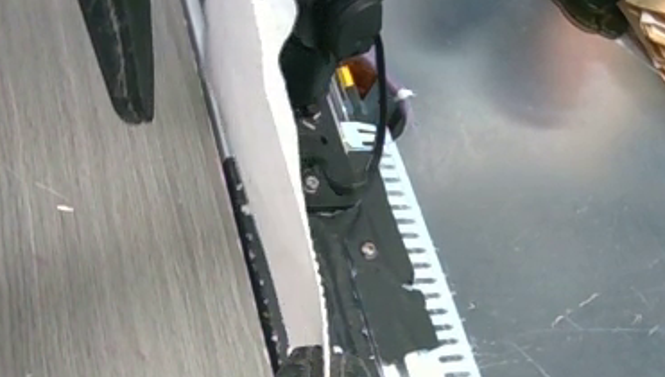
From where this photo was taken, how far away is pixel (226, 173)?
48 cm

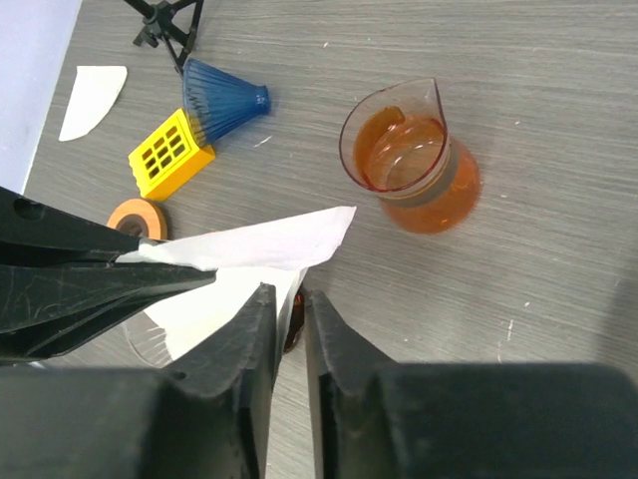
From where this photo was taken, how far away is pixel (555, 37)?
37 cm

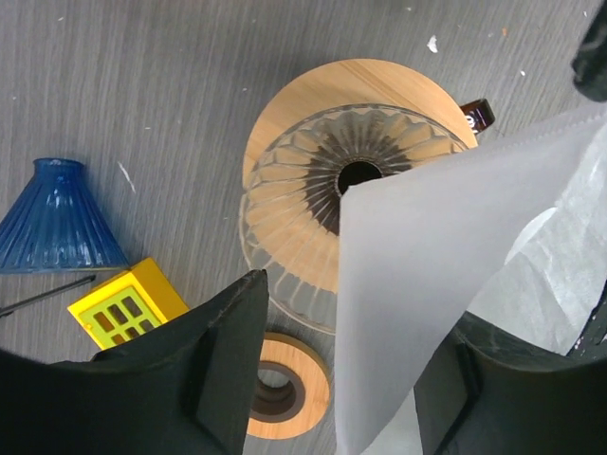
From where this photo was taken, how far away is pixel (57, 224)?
29 cm

